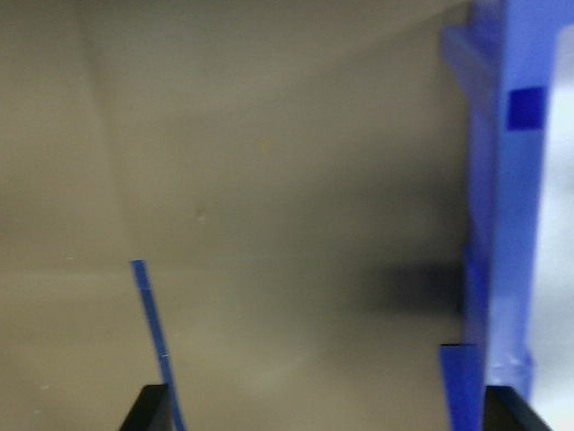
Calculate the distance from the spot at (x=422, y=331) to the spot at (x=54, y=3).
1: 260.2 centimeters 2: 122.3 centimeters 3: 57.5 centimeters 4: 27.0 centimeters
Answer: 4
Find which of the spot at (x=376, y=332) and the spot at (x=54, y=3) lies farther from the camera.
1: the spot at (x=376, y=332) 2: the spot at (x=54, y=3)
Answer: 1
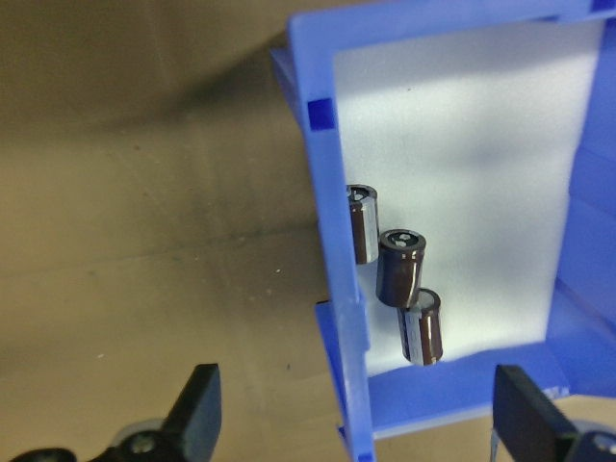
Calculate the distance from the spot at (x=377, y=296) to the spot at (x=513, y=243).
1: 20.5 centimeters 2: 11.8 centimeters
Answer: 2
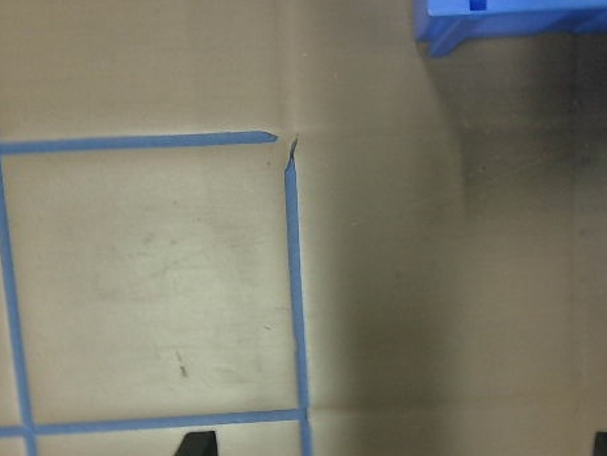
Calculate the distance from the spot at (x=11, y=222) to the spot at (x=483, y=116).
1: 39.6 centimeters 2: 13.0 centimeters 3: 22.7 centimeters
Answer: 1
